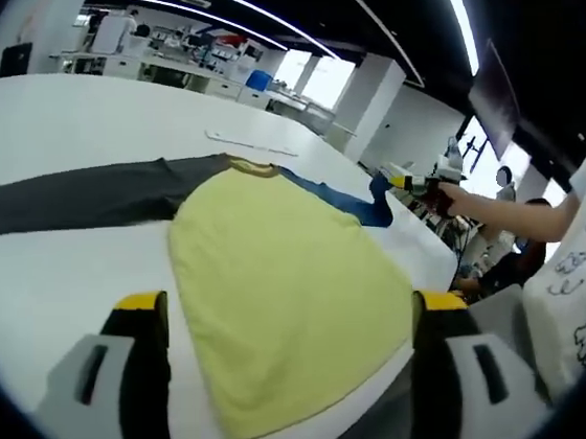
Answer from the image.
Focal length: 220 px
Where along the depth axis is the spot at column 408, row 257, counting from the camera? 0.458 m.
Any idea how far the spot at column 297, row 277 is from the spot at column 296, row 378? 0.125 m.
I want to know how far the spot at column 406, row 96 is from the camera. 4.345 m.
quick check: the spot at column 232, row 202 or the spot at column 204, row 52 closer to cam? The spot at column 232, row 202.
